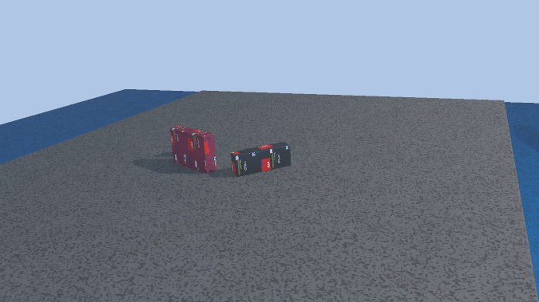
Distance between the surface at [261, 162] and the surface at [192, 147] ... 5.9 in
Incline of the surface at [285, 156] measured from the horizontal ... 90 deg
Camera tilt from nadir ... 71 deg
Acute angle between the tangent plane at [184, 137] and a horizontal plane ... 90 deg
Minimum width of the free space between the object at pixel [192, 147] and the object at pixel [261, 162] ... 1.6 in
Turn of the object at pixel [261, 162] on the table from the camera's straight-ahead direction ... 66 deg
